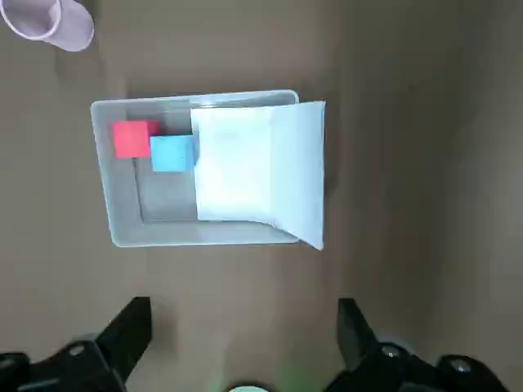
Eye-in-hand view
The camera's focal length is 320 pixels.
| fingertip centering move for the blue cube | left: 15.0 centimeters; up: 7.9 centimeters |
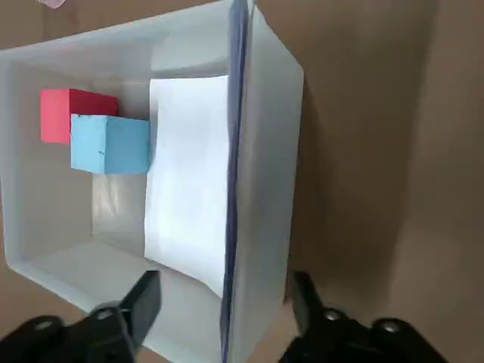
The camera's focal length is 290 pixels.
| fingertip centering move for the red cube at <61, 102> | left: 19.6 centimeters; up: 12.1 centimeters |
